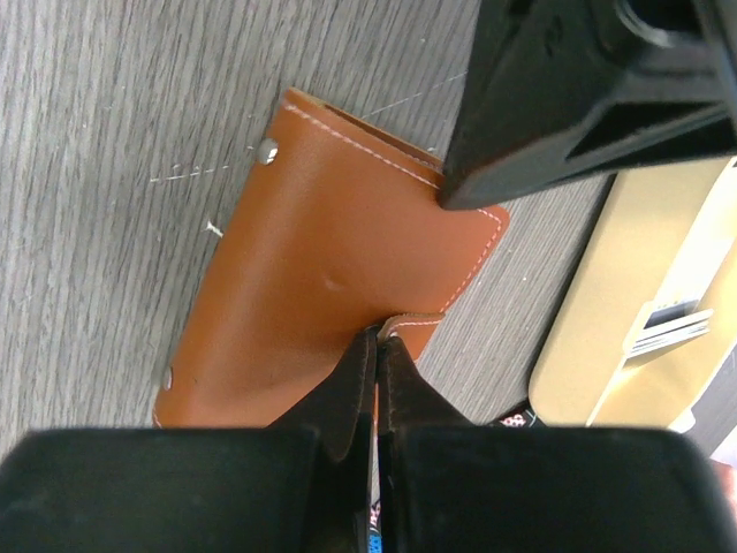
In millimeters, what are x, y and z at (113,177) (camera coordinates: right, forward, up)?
(-59, 117, 23)

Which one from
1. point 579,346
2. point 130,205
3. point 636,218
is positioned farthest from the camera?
point 579,346

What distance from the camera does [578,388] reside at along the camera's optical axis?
22.0 cm

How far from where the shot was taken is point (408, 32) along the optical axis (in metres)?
0.128

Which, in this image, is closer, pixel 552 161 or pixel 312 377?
pixel 552 161

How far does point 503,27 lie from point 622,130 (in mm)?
29

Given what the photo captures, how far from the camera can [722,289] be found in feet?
0.841

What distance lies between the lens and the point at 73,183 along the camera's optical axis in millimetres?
114

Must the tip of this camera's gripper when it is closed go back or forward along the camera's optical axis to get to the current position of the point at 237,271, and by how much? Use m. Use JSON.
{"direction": "back", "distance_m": 0.020}

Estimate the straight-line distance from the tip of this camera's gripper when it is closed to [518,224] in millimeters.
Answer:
76

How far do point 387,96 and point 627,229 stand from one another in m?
0.120

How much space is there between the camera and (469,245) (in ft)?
0.467

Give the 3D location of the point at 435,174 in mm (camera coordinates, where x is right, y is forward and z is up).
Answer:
(18, 129, 26)

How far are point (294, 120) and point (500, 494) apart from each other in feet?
0.349

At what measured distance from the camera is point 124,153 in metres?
0.116

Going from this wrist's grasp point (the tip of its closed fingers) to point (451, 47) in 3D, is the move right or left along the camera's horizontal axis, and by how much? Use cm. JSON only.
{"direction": "right", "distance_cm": 2.1}

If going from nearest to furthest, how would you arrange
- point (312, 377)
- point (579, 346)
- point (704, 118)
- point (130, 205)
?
point (704, 118), point (130, 205), point (312, 377), point (579, 346)

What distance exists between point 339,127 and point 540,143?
0.182 ft

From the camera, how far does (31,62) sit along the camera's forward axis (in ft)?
0.327

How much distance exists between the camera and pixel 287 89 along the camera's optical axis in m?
0.123

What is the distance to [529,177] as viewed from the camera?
108 millimetres

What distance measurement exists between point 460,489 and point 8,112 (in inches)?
4.56

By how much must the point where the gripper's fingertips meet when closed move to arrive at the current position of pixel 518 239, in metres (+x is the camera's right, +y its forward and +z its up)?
(0.056, 0.040, 0.034)

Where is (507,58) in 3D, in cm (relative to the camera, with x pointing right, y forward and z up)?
(2.4, 8.6, 3.8)

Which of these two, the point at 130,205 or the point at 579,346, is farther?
the point at 579,346

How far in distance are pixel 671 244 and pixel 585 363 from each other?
0.209 feet

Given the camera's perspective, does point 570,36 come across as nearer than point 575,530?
No
